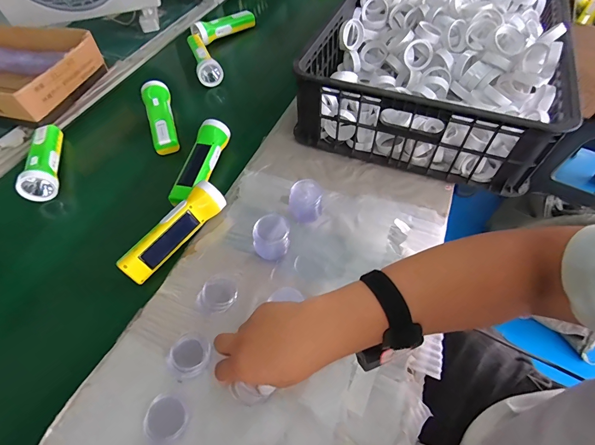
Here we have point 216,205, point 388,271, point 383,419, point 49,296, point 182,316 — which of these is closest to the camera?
point 388,271

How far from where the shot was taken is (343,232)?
0.49 meters

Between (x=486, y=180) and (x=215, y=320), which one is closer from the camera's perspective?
(x=215, y=320)

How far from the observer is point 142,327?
41.3 cm

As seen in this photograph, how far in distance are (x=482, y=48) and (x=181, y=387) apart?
0.71m

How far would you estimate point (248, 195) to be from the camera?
1.745ft

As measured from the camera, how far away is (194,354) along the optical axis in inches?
15.27

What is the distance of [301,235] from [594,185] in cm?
162.7

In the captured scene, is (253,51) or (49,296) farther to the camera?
(253,51)

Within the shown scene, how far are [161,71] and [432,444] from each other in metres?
1.09

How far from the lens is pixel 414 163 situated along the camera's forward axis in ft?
1.81

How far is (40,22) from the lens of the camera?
819 millimetres

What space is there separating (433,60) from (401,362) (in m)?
0.53

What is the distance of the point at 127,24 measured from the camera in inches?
34.73

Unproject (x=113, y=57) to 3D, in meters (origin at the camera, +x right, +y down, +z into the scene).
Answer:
(-0.440, -0.395, 0.794)

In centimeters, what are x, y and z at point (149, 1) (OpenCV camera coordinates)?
(-37.9, -57.0, 85.6)

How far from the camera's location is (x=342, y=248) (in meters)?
0.47

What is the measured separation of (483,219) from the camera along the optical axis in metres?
1.48

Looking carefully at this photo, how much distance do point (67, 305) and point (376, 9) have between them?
3.598 feet

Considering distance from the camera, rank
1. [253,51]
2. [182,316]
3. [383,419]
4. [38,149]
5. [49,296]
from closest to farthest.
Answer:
[383,419] → [182,316] → [38,149] → [49,296] → [253,51]

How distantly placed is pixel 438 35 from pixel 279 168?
0.39m

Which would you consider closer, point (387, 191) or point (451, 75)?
point (387, 191)

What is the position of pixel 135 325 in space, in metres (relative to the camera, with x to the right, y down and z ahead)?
(-0.202, 0.129, 0.416)
